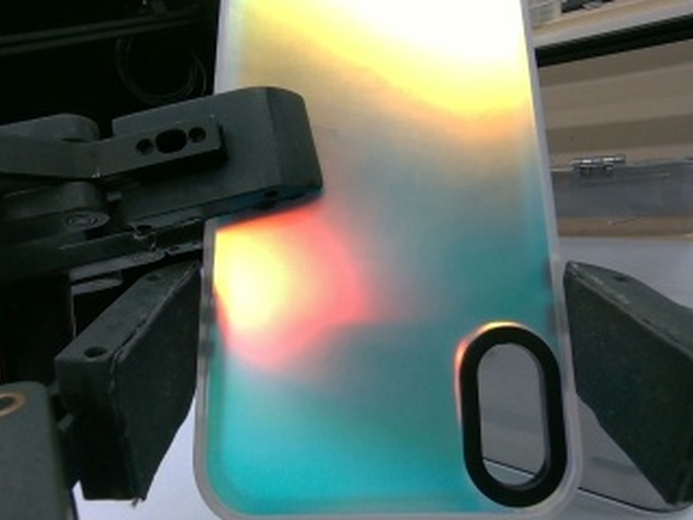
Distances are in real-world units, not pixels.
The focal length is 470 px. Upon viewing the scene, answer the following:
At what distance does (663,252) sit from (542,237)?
268mm

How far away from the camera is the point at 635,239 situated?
310 millimetres

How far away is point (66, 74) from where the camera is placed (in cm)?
144.2

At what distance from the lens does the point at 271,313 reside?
92mm

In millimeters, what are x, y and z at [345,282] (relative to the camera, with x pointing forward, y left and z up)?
(93, 0, -4)

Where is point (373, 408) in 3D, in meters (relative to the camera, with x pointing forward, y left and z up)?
(0.089, -0.005, -0.028)

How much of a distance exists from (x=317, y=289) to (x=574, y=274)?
50 millimetres

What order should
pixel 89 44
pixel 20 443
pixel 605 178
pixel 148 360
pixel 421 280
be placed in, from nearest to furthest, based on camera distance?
1. pixel 20 443
2. pixel 148 360
3. pixel 421 280
4. pixel 605 178
5. pixel 89 44

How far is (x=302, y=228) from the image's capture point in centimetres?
9.5

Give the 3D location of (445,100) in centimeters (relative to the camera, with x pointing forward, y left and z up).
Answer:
(10.1, -2.1, 3.4)

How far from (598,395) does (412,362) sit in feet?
0.113

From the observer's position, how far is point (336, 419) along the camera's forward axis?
8.9cm

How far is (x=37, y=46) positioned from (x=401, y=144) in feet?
5.467

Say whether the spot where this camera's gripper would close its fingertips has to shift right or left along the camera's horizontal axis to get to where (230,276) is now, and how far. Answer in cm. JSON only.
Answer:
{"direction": "left", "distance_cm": 3.0}

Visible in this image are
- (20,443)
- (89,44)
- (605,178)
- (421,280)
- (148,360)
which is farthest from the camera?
(89,44)

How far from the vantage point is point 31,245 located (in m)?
0.103

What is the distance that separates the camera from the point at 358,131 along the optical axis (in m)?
0.099

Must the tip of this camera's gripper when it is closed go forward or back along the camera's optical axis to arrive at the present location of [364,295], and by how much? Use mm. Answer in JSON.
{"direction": "back", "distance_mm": 20}

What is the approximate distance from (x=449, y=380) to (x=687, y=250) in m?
0.286

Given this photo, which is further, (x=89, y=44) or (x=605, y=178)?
(x=89, y=44)

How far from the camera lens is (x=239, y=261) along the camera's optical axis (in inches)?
3.69

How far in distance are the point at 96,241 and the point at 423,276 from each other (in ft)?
0.237

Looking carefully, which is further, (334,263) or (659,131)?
(659,131)

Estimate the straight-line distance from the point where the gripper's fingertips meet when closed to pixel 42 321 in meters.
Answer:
0.085

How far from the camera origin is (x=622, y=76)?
120.4 cm

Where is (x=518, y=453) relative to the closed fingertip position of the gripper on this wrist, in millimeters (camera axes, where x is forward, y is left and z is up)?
(111, -75, -86)

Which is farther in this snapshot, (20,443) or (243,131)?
(243,131)
